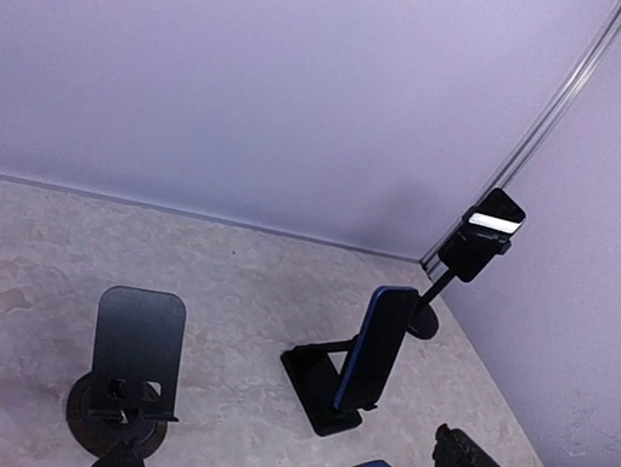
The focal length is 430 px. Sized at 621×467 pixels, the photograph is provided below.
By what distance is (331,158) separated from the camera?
0.68m

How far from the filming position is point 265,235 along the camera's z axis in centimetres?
69.0

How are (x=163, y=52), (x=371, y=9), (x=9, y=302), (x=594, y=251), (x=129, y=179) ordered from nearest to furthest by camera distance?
(x=9, y=302) → (x=163, y=52) → (x=371, y=9) → (x=129, y=179) → (x=594, y=251)

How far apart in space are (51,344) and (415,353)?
530 millimetres

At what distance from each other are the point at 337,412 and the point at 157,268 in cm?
27.7

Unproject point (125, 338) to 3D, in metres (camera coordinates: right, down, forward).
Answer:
(-0.134, 0.076, 0.287)

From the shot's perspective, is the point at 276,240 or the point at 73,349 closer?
the point at 73,349

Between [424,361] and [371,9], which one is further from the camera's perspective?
[424,361]

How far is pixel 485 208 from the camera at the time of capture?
0.62 meters

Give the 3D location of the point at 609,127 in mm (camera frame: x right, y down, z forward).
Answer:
(598, -214, 698)

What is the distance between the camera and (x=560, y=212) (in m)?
0.77

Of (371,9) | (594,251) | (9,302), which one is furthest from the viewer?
(594,251)

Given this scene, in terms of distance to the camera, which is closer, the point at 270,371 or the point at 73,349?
the point at 73,349

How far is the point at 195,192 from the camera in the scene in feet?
2.07

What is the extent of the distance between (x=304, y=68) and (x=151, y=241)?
0.31 metres

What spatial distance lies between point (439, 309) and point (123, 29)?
0.73 metres

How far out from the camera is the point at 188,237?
0.58 m

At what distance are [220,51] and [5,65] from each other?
271mm

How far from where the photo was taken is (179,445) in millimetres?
344

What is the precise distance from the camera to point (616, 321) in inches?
25.04

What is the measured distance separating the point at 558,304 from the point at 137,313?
760mm

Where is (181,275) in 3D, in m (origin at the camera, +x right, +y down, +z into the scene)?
(-0.159, 0.052, 0.515)

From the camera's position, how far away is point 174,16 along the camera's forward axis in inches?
17.62
